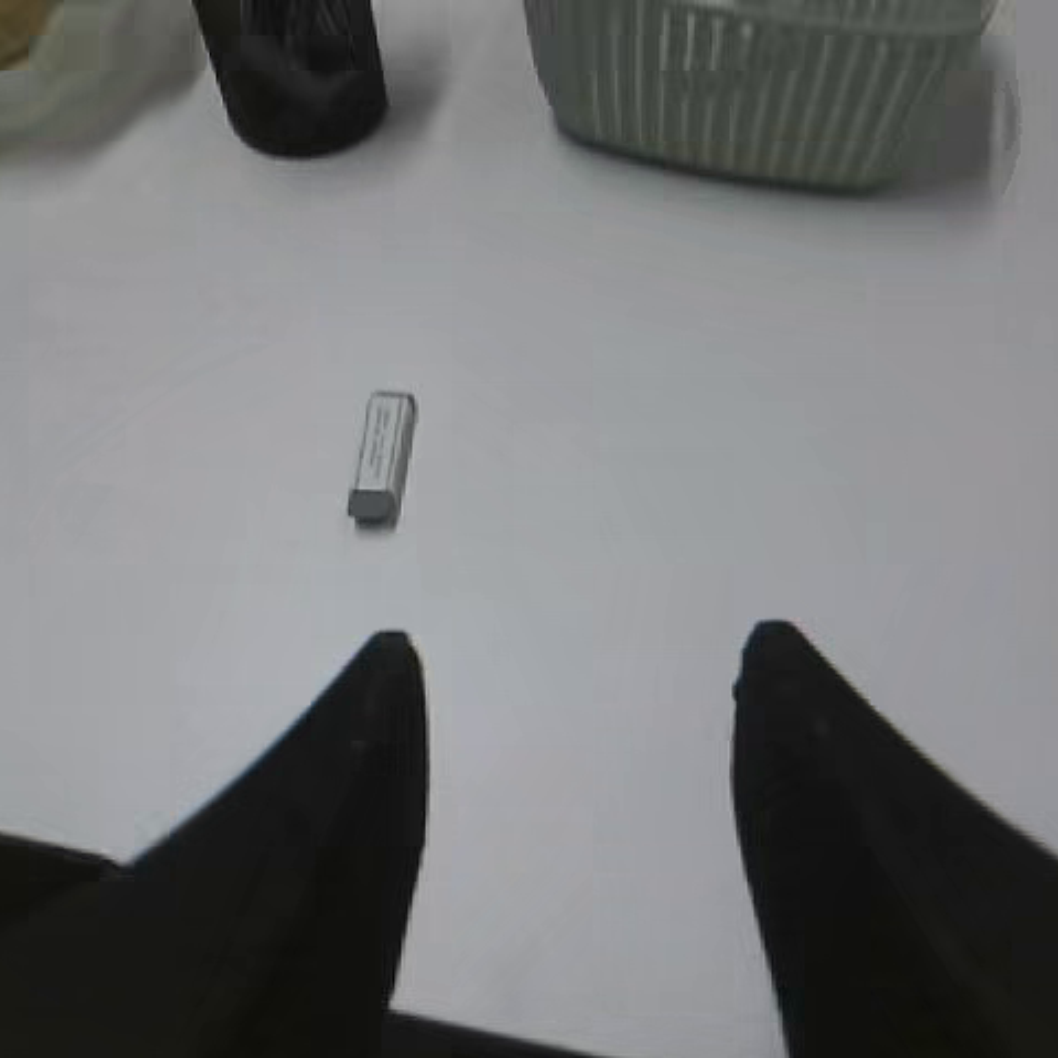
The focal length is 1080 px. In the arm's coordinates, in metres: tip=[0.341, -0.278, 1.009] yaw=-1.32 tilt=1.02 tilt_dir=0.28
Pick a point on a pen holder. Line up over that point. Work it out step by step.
Pen holder: at (294, 69)
Spot straight below the gripper: (611, 1019)
Error right in the picture: about -0.126 m
Error up in the picture: about 0.366 m
Picture right, in the arm's axes = (cos(yaw), sin(yaw)) = (cos(-1.32), sin(-1.32)) = (0.248, -0.969)
Picture up, in the arm's axes = (-sin(yaw), cos(yaw)) = (0.969, 0.248)
Move = error right * picture right + error up * picture up = -0.126 * (0.248, -0.969) + 0.366 * (0.969, 0.248) = (0.323, 0.213) m
New position = tip + move = (0.341, -0.278) + (0.323, 0.213) = (0.664, -0.065) m
Length of the move = sqrt(0.323^2 + 0.213^2) = 0.387 m
Lined up before the move (within 0.02 m)? 0.387 >= 0.02, so no
